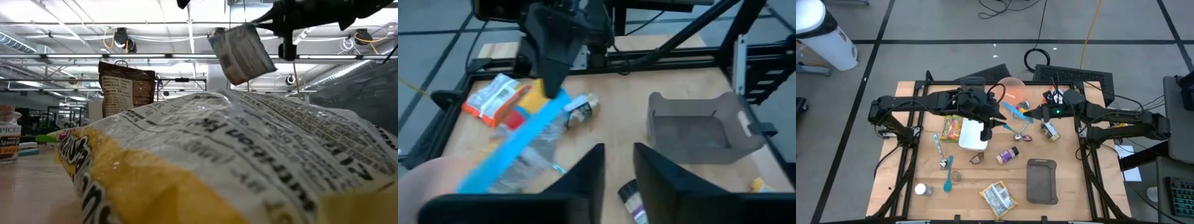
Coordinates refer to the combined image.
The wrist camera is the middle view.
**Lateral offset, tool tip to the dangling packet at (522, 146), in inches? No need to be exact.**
3 in to the left

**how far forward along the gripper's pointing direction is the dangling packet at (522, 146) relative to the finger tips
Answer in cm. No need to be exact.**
Approximately 5 cm

